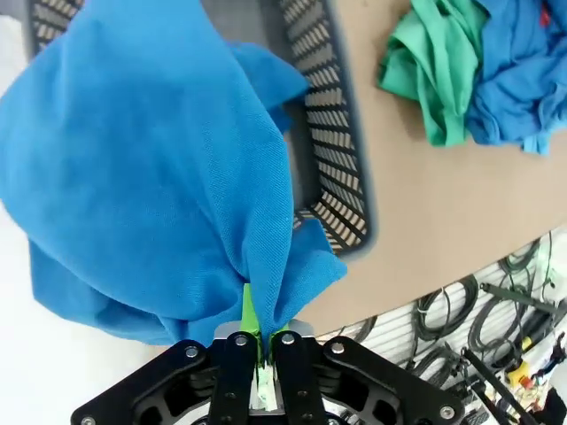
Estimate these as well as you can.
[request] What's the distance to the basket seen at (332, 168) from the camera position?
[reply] The distance from the camera to the basket seen at (332, 168) comes out to 11.5 in.
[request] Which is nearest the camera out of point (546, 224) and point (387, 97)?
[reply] Of point (546, 224) and point (387, 97), the one in front from the camera's view is point (387, 97).
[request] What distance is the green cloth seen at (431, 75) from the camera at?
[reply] The distance from the camera to the green cloth seen at (431, 75) is 10.8 in.
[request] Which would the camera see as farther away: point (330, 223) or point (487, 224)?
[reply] Between point (330, 223) and point (487, 224), the one lying at greater depth is point (487, 224).
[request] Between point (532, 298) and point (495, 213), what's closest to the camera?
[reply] Measured from the camera, the closer of point (532, 298) and point (495, 213) is point (495, 213).
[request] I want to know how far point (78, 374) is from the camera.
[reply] Point (78, 374) appears at a camera distance of 17.9 in.
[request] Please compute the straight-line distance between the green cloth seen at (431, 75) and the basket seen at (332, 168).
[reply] The straight-line distance between the green cloth seen at (431, 75) and the basket seen at (332, 168) is 5.6 in.
